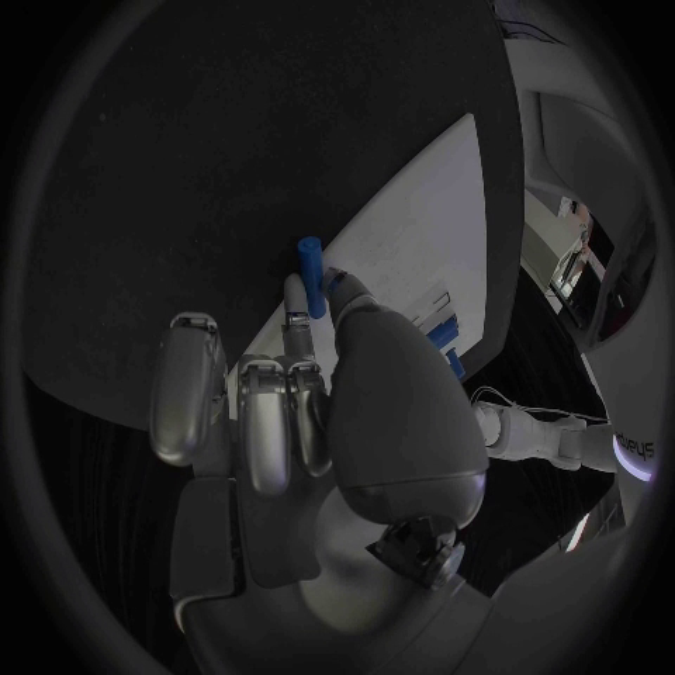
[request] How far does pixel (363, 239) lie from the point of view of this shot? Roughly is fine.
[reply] Around 13 cm.
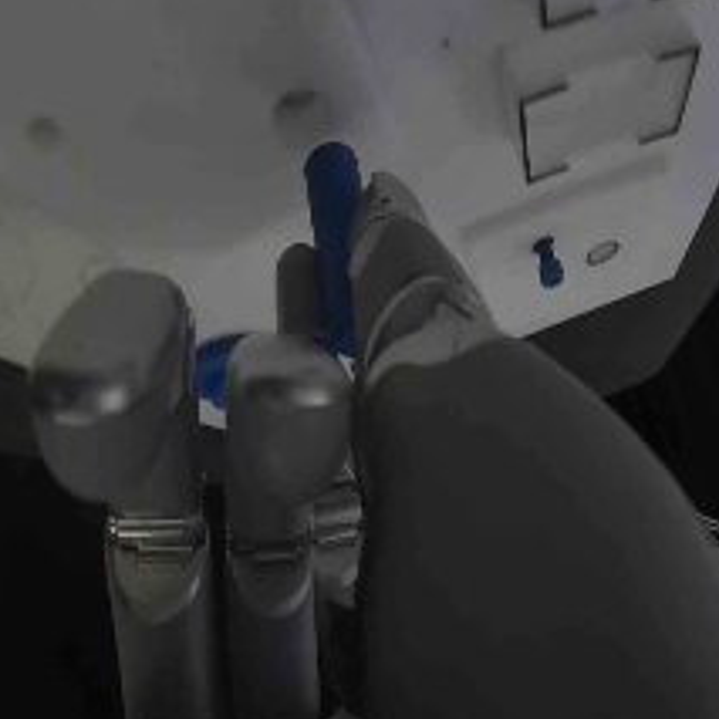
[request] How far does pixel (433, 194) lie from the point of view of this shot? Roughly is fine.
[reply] Around 19 cm.
